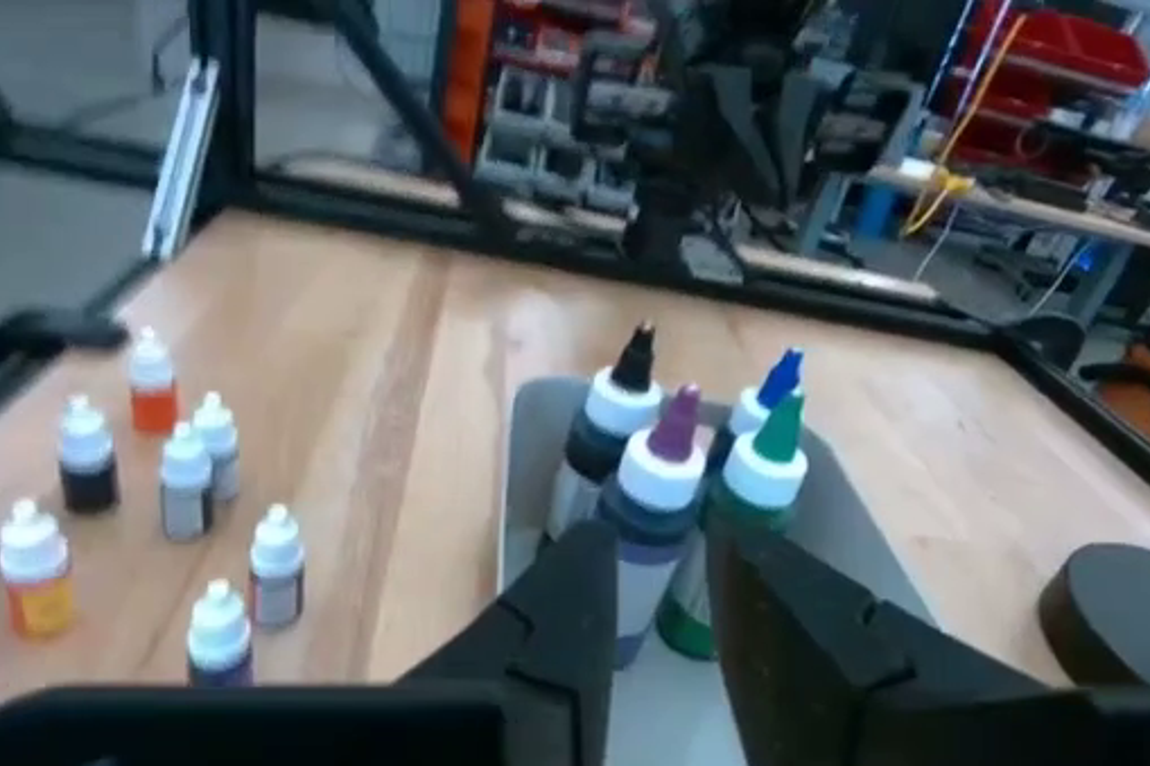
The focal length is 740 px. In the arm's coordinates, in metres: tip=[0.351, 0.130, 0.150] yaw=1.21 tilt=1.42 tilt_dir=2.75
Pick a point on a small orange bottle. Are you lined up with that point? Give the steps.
Small orange bottle: pixel (152, 371)
Going straight down, the gripper lands: below the picture
Gap right in the picture ≈ -0.190 m
Gap up in the picture ≈ 0.207 m
Picture right, in the arm's axes = (cos(yaw), sin(yaw)) = (cos(1.21), sin(1.21)) = (0.353, 0.936)
Picture up, in the arm's axes = (-sin(yaw), cos(yaw)) = (-0.936, 0.353)
Move = gap right * picture right + gap up * picture up = -0.190 * (0.353, 0.936) + 0.207 * (-0.936, 0.353) = (-0.261, -0.105) m
Goal = tip + move = (0.351, 0.130) + (-0.261, -0.105) = (0.090, 0.025) m
Length of the move = sqrt((-0.261)^2 + (-0.105)^2) = 0.281 m
Lined up (within 0.02 m)? 0.281 >= 0.02, so no
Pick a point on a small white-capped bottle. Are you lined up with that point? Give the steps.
Small white-capped bottle: pixel (279, 554)
Going straight down, the gripper lands: below the picture
Gap right in the picture ≈ -0.099 m
Gap up in the picture ≈ 0.110 m
Picture right, in the arm's axes = (cos(yaw), sin(yaw)) = (cos(1.21), sin(1.21)) = (0.353, 0.936)
Picture up, in the arm's axes = (-sin(yaw), cos(yaw)) = (-0.936, 0.353)
Move = gap right * picture right + gap up * picture up = -0.099 * (0.353, 0.936) + 0.110 * (-0.936, 0.353) = (-0.138, -0.054) m
Goal = tip + move = (0.351, 0.130) + (-0.138, -0.054) = (0.213, 0.076) m
Length of the move = sqrt((-0.138)^2 + (-0.054)^2) = 0.148 m
Lined up (within 0.02 m)? 0.148 >= 0.02, so no
